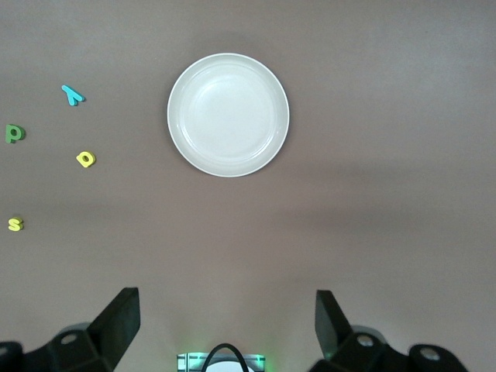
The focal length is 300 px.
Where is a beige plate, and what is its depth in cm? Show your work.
Pixel: (228, 115)
Edge pixels: (228, 53), (228, 177)
Size in pixels = 177 - 53 = 124 px
Actual size ≈ 20.0 cm
Distance = focal length × actual size / size in pixels = 300 × 20.0 / 124 = 48.4 cm
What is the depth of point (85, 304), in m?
0.619
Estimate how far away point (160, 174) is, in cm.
53.9
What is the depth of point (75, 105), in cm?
49.4
